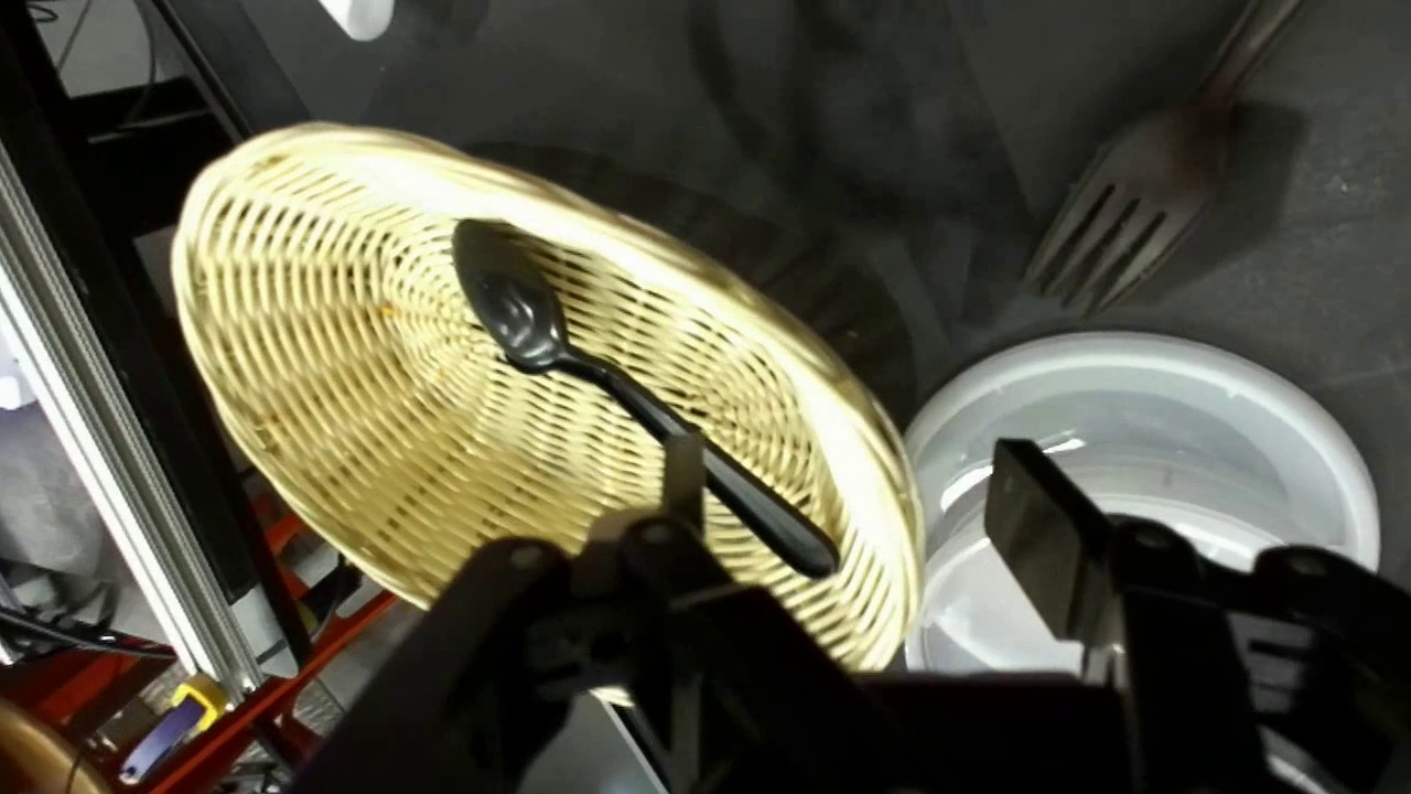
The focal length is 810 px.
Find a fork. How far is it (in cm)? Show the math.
Location: (1145, 197)
Edges: (1134, 123), (1217, 178)
Apparent size = √((1217 − 1134)² + (178 − 123)²) = 100 px
True size ≈ 2.0 cm
Depth = focal length × true size / apparent size = 810 × 2.0 / 100 = 16.2 cm
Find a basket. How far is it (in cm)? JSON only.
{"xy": [331, 363], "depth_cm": 28.5}
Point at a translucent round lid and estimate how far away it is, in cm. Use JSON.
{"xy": [1302, 441], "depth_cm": 19.4}
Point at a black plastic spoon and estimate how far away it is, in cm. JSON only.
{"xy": [650, 409], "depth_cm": 23.8}
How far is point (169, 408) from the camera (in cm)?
43.9
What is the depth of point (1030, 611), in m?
0.242
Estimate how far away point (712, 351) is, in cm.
25.0
